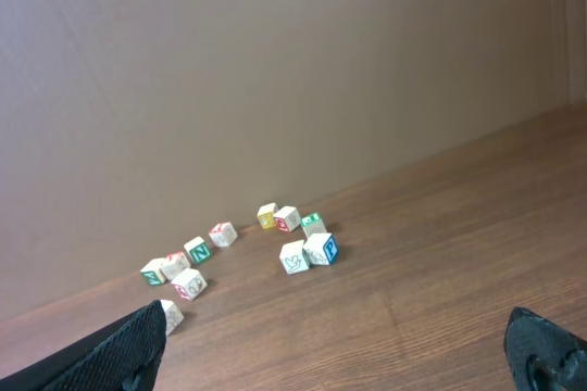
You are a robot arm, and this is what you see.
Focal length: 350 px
Operator: Going 10cm along the direction the fingers point: short of the white cube seen at (291,256) still?
Robot: Yep
Operator: whats the distance gripper tips -> the white-and-green cube seen at (311,223)
Robot: 40.8cm
Operator: For the airplane cube seen at (321,249), what's the left/right correction for the gripper?
Robot: 2.0cm to the left
